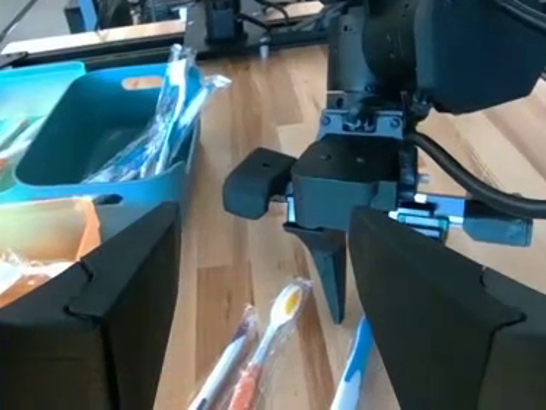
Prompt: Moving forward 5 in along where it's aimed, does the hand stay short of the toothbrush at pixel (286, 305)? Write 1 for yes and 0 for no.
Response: 1

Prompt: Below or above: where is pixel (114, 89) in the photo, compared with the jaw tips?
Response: above

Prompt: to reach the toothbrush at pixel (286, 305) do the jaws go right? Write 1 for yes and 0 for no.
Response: 1

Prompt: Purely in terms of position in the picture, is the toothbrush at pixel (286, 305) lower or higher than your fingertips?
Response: lower

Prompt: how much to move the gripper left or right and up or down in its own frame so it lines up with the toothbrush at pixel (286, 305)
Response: right by 1.3 in, down by 6.4 in

